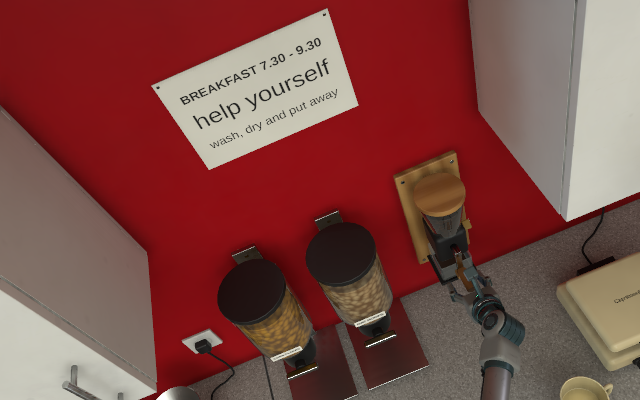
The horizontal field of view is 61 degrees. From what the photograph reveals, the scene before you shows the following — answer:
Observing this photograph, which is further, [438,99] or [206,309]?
[206,309]

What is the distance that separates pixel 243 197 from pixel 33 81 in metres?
0.455

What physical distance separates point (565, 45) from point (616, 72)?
0.080 metres

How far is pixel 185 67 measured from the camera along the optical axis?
0.904 metres

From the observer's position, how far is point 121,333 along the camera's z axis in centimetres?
93.5

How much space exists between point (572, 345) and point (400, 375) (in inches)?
17.79

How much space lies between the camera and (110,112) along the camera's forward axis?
0.925m

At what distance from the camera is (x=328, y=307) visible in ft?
5.130

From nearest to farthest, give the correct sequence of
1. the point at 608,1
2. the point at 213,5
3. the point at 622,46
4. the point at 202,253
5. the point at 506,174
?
the point at 608,1 → the point at 622,46 → the point at 213,5 → the point at 202,253 → the point at 506,174

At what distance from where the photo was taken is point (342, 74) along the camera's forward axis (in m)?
0.996

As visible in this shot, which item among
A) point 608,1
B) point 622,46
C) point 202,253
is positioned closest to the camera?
point 608,1

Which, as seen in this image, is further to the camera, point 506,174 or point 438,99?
point 506,174

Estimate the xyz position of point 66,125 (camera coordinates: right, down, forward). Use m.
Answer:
(-0.429, -0.126, 0.920)

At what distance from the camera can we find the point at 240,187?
1.132 metres

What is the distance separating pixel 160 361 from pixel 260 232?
561 millimetres

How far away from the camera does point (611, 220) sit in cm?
158.3

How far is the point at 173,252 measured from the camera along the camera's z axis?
47.96 inches

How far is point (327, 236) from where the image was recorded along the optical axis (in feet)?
3.927

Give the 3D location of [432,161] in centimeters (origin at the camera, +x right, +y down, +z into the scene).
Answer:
(25.3, -8.7, 122.0)

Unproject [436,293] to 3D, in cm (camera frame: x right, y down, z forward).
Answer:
(34.4, 27.6, 160.4)

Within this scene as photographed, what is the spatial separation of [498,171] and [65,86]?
0.969m

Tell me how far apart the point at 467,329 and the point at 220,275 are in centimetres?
70.2

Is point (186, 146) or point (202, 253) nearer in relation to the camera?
point (186, 146)
